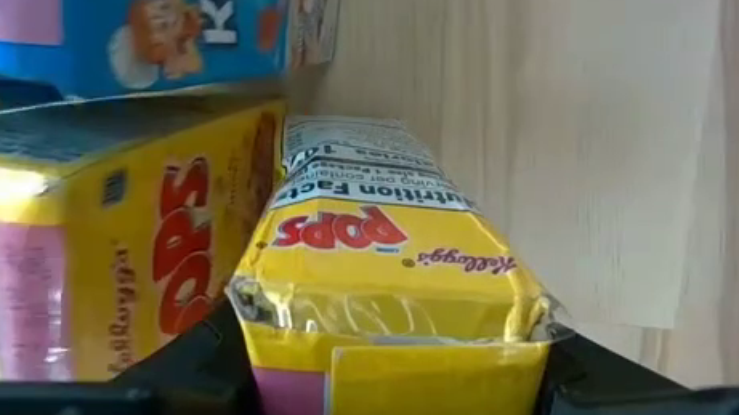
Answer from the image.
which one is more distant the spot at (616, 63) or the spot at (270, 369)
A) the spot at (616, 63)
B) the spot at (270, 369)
A) the spot at (616, 63)
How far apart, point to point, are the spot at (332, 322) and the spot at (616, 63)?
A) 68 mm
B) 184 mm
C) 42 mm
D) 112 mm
B) 184 mm
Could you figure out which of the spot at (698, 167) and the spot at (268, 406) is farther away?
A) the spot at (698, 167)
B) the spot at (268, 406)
A) the spot at (698, 167)
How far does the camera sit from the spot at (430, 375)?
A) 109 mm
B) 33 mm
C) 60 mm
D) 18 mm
C) 60 mm
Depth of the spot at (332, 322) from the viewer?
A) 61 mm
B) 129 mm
A) 61 mm
